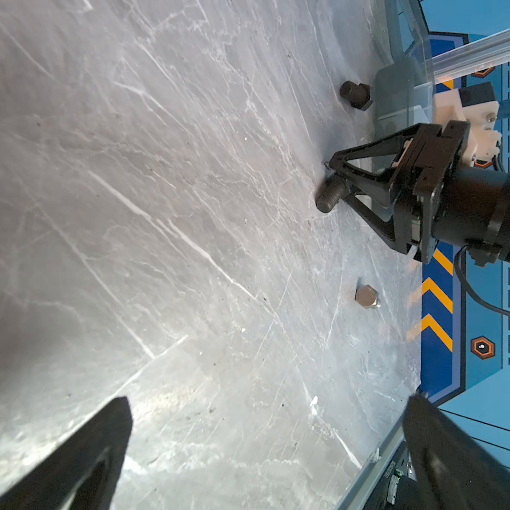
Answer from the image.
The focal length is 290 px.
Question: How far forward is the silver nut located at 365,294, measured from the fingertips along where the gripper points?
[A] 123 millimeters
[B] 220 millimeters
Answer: [B]

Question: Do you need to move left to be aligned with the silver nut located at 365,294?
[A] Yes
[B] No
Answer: [B]

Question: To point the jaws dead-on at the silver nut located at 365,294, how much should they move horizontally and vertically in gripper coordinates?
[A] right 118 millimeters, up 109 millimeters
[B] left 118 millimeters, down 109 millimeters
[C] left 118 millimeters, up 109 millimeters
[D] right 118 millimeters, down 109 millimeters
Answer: [D]

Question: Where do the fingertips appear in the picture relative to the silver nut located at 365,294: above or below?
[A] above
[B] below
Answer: [B]

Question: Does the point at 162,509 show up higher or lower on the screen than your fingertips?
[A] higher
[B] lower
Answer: [B]

